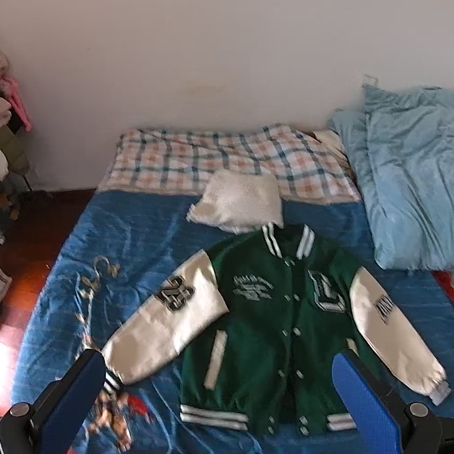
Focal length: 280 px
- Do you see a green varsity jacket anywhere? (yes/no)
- Yes
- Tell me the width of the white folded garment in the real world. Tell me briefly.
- Just about 11.4 inches.
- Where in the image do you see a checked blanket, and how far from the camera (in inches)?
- (224, 157), 46.8 inches
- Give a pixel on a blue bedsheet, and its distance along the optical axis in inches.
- (134, 252), 35.3 inches
